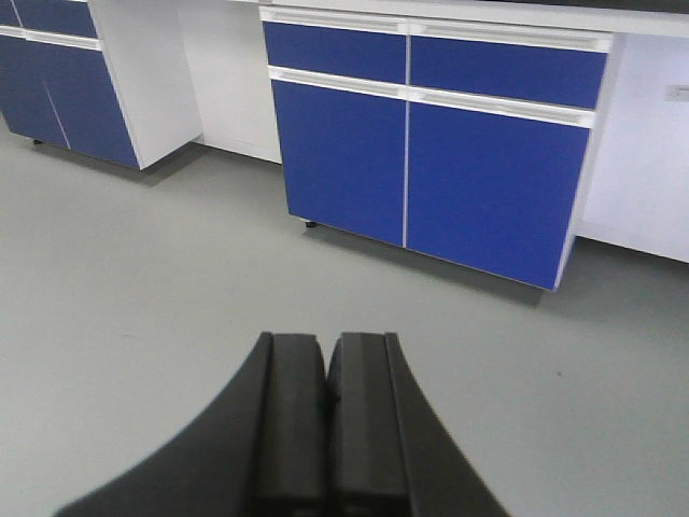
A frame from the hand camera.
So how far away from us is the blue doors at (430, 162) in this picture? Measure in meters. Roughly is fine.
1.23 m
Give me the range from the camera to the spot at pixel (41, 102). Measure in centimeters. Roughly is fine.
198 cm
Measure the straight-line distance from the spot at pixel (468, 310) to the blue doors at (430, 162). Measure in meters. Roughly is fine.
0.41 m
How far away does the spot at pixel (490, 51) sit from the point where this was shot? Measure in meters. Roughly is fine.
1.02 m
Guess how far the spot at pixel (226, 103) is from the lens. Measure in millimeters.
1951 mm
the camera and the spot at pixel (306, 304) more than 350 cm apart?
nope
